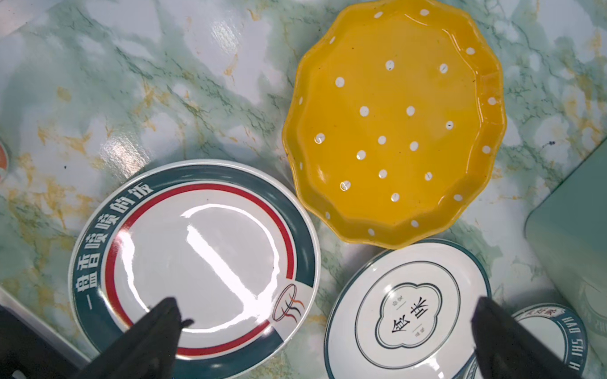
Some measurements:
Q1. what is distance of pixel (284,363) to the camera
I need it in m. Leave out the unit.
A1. 0.318

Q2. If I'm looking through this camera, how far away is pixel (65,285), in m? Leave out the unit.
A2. 0.254

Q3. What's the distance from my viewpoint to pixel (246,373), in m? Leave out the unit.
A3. 0.313

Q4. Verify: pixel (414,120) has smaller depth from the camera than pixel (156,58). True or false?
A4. false

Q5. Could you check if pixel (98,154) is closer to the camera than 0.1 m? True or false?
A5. false

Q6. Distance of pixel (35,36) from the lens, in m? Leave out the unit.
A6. 0.195

